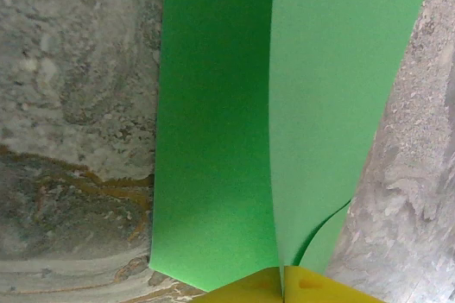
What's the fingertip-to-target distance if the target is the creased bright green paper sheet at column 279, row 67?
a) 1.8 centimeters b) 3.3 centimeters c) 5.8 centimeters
c) 5.8 centimeters
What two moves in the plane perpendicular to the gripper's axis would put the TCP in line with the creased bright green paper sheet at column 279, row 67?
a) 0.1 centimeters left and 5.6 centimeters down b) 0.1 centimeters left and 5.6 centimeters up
b) 0.1 centimeters left and 5.6 centimeters up
